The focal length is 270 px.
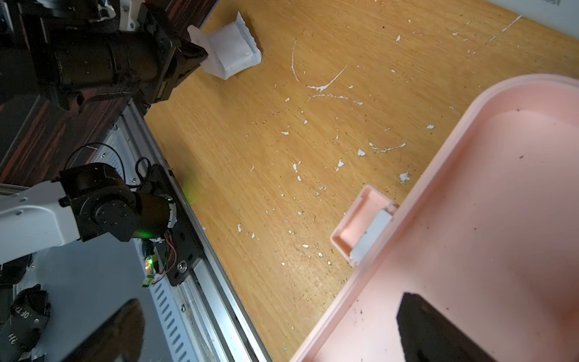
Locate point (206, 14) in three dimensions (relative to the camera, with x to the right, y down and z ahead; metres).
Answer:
(-0.178, -0.330, 0.529)

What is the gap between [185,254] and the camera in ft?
1.27

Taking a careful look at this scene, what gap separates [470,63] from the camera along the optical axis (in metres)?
0.27

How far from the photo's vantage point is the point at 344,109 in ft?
1.05

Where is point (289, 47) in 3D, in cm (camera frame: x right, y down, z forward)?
(-0.1, -18.3, 37.8)

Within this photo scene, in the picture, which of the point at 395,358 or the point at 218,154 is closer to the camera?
the point at 395,358

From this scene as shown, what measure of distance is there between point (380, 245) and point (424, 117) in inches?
6.83

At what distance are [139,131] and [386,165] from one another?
493 millimetres

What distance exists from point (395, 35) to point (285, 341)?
1.126ft

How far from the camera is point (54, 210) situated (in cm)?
26.6

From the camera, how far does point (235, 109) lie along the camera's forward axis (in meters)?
0.41

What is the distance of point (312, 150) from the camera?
0.33 metres

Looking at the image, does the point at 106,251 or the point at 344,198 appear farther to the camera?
the point at 106,251

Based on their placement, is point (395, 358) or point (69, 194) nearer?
point (395, 358)

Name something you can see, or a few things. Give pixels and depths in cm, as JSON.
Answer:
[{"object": "open kit", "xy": [541, 212], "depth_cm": 14.4}]

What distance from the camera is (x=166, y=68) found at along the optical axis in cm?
28.4

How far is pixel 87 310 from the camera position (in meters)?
0.49

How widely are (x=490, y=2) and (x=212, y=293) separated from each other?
1.441 feet
